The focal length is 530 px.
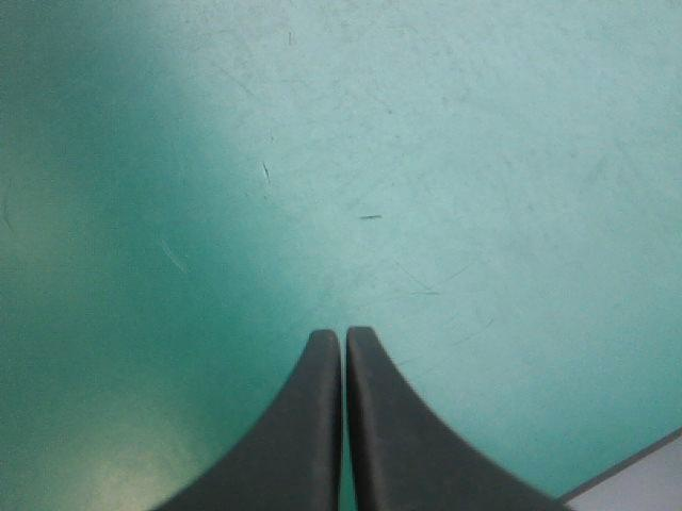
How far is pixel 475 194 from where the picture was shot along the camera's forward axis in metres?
0.220

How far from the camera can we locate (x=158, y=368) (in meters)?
0.204

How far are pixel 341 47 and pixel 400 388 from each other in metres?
0.186

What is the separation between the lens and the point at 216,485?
6.3 centimetres

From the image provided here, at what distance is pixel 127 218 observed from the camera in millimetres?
220

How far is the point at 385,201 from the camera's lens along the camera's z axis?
221mm

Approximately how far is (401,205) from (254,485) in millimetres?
167

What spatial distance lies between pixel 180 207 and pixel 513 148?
143 millimetres

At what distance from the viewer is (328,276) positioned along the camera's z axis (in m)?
0.212

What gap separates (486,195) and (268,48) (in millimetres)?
117

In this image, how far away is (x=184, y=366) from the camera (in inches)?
8.02

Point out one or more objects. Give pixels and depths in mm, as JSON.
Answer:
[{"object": "bare teal-green cover", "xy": [426, 160], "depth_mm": 225}]

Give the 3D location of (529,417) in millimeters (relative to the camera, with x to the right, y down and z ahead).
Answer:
(71, 70, 196)

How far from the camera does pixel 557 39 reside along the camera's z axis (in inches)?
9.32

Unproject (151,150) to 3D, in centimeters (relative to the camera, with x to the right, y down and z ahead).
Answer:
(-7.9, -3.4, 22.8)
